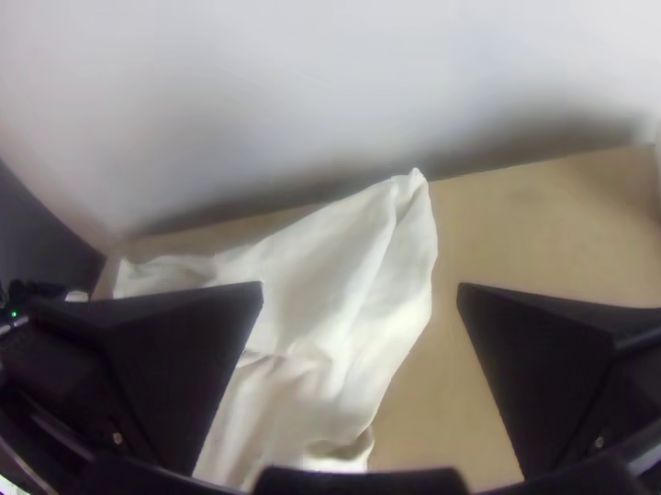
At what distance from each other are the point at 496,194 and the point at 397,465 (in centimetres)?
24.1

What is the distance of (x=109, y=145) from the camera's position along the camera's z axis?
1.814 ft

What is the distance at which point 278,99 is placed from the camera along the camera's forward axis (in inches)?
15.45

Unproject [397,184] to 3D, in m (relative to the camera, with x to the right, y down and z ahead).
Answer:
(0.064, -0.060, 0.293)

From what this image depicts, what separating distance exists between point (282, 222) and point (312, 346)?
0.648 feet

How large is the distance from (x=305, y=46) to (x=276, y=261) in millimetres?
251

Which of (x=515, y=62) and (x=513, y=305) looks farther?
(x=515, y=62)

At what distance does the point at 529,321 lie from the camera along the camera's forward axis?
0.06 m

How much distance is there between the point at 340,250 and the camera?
275 millimetres

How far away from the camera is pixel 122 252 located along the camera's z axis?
63.7 centimetres

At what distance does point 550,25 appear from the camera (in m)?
0.21

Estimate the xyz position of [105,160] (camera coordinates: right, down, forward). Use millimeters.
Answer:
(-561, -189, 608)

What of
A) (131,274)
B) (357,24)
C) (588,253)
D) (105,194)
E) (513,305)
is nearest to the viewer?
(513,305)

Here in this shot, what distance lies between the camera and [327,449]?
0.20m

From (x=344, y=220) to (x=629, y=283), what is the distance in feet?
0.85

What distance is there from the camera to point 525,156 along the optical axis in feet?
1.25

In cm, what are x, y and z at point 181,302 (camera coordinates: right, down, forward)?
(-3.6, 1.4, 6.9)

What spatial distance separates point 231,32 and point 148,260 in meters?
0.42

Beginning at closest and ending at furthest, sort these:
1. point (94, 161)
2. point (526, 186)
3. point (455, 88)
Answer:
1. point (526, 186)
2. point (455, 88)
3. point (94, 161)

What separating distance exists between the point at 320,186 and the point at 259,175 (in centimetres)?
11.3

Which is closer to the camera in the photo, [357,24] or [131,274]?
[357,24]

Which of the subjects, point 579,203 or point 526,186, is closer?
point 579,203

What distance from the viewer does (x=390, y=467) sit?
0.18 meters
